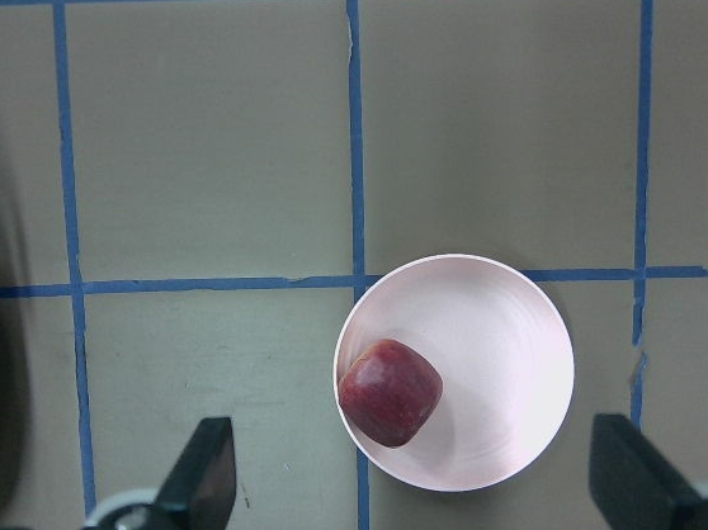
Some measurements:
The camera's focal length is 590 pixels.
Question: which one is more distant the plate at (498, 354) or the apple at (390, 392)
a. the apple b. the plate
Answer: b

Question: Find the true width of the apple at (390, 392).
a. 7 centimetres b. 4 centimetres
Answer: a

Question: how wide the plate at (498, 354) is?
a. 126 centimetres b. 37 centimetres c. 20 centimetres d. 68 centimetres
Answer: c

